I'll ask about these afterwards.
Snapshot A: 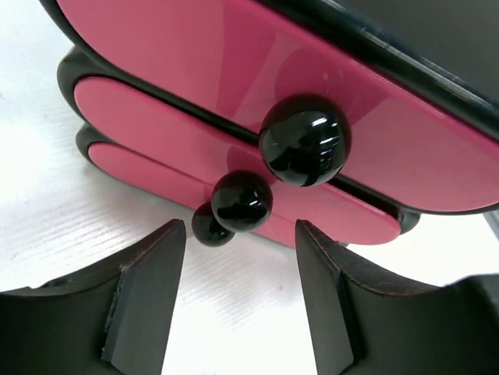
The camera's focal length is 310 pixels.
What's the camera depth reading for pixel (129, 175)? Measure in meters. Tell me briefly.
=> Looks like 0.202 m.
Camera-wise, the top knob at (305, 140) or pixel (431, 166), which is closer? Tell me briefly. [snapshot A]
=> The top knob at (305, 140), by the look of it.
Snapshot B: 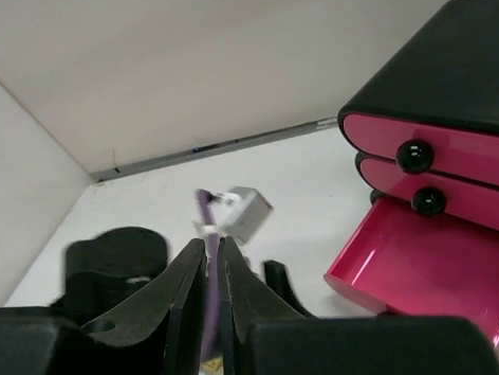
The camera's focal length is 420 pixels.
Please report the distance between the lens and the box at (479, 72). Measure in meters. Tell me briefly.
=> Maybe 0.352 m.
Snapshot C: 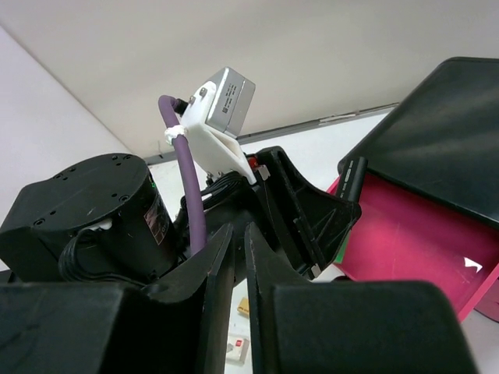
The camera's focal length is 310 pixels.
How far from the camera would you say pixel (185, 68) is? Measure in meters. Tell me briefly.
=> 0.704 m, roughly.
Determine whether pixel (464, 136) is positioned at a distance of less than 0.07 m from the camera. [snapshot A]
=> No.
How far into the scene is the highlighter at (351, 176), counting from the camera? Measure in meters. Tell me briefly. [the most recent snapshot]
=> 0.289 m from the camera.
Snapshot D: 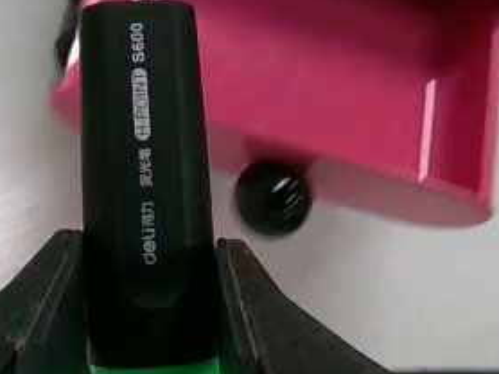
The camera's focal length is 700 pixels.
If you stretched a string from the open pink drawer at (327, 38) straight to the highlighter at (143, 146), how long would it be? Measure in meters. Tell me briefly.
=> Straight line: 0.198 m.
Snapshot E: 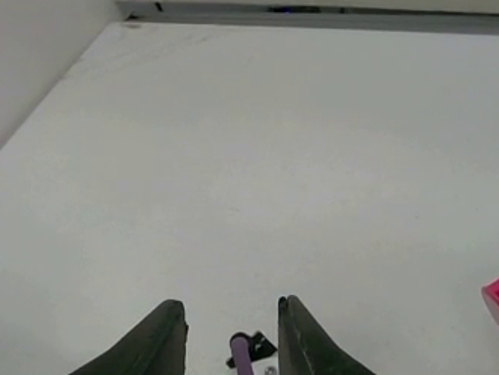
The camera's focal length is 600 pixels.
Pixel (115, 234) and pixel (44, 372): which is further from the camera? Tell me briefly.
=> pixel (115, 234)
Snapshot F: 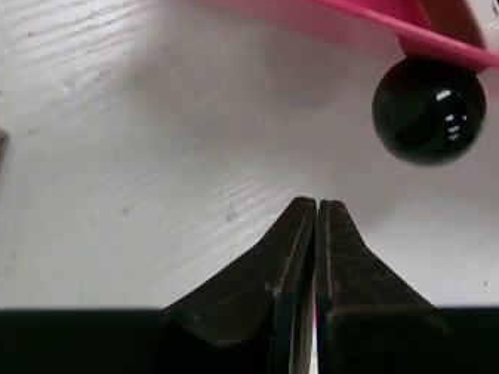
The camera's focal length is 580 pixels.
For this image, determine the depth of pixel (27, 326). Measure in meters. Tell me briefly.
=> Approximately 0.037 m.
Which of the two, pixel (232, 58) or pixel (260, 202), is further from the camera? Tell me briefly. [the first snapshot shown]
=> My answer is pixel (260, 202).
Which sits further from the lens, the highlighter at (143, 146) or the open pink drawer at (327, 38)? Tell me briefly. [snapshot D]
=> Farther: the open pink drawer
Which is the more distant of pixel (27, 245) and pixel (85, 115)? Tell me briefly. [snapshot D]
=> Looks like pixel (27, 245).
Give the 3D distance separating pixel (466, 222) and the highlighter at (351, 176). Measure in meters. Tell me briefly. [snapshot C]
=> It comes to 0.109 m.
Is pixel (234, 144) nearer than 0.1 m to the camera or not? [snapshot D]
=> No.
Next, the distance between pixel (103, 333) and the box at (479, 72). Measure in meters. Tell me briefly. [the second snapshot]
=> It comes to 0.374 m.
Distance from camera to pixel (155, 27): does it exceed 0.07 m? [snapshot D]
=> Yes.
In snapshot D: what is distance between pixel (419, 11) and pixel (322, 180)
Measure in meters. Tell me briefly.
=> My estimate is 0.108 m.
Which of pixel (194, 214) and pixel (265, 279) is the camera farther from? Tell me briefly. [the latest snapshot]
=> Pixel (194, 214) is further away.
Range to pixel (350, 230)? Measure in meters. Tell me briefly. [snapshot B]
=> Its depth is about 0.539 m.
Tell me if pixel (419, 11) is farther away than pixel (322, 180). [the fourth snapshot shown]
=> Yes.
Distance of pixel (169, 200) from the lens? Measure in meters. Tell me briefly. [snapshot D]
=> The camera is 0.135 m from pixel (169, 200).
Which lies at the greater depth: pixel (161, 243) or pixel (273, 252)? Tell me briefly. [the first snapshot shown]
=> The more distant is pixel (273, 252).
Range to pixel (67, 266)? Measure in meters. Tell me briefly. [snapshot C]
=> Maybe 0.132 m.
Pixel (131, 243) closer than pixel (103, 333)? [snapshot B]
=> No.
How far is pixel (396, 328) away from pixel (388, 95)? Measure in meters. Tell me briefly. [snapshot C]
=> That's roughly 0.703 m.
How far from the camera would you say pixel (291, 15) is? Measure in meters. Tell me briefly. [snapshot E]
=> Somewhere near 0.773 m.
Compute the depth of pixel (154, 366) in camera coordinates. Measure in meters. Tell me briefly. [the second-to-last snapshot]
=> Approximately 0.102 m.
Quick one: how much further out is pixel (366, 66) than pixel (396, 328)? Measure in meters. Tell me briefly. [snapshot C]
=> Pixel (366, 66) is farther by 0.577 m.
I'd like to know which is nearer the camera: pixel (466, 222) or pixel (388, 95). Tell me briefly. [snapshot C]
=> That would be pixel (466, 222).
